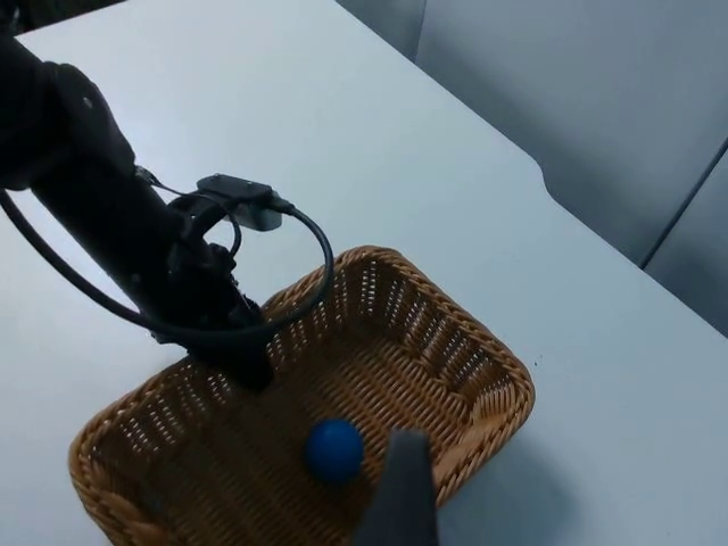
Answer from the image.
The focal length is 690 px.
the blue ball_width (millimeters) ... 42
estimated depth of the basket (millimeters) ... 517
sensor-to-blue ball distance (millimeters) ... 494
